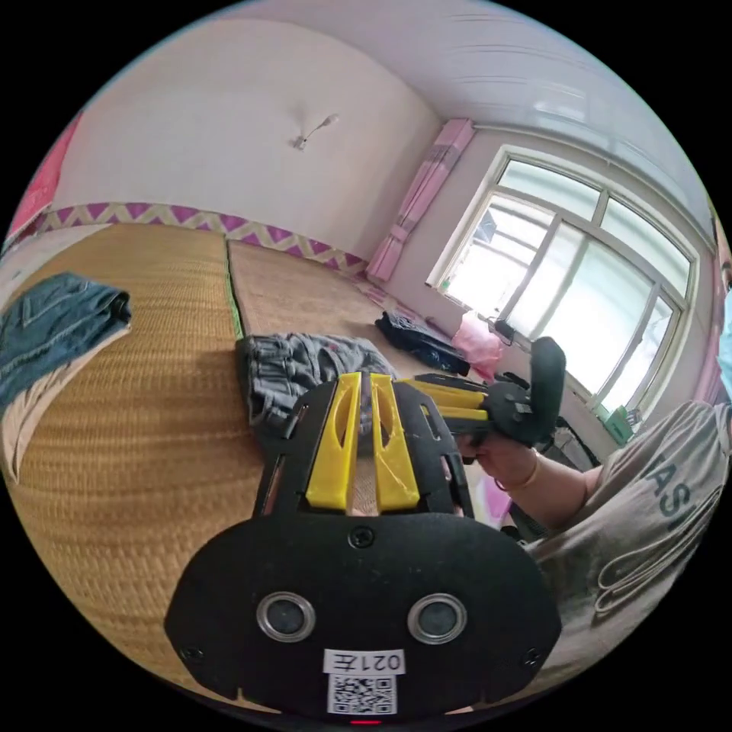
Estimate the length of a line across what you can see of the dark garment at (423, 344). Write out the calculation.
Actual size ≈ 60.5 cm
Edge pixels: (379, 319), (469, 370)
Size in pixels = √((469 − 379)² + (370 − 319)²) = 103 px
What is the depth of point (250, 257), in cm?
132.4
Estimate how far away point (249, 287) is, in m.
0.873
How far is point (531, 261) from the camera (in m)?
1.630
